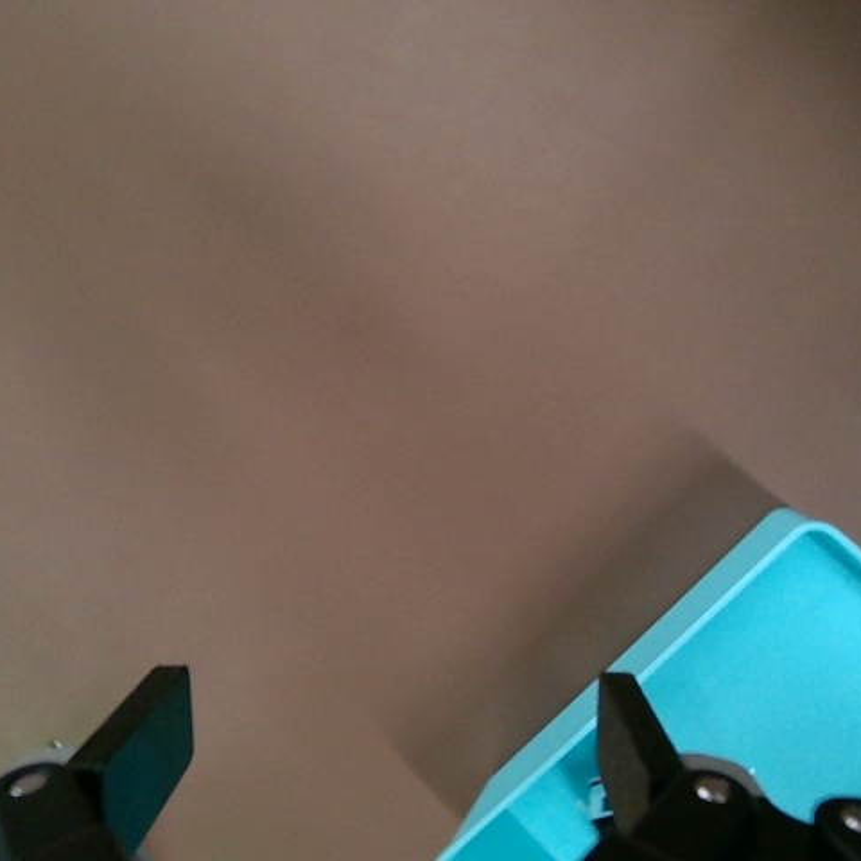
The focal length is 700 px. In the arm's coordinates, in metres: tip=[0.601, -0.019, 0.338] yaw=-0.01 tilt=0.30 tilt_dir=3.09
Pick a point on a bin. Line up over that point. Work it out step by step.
Bin: pixel (800, 702)
Spot straight below the gripper: (559, 480)
Error right in the picture ≈ 0.148 m
Error up in the picture ≈ -0.137 m
Picture right, in the arm's axes = (cos(yaw), sin(yaw)) = (cos(-0.01), sin(-0.01)) = (1.000, -0.010)
Picture up, in the arm's axes = (-sin(yaw), cos(yaw)) = (0.010, 1.000)
Move = error right * picture right + error up * picture up = 0.148 * (1.000, -0.010) + (-0.137) * (0.010, 1.000) = (0.147, -0.138) m
Target = tip + move = (0.601, -0.019) + (0.147, -0.138) = (0.748, -0.157) m
Distance to move = sqrt(0.147^2 + (-0.138)^2) = 0.202 m
Lined up before the move (within 0.02 m)? 0.202 >= 0.02, so no
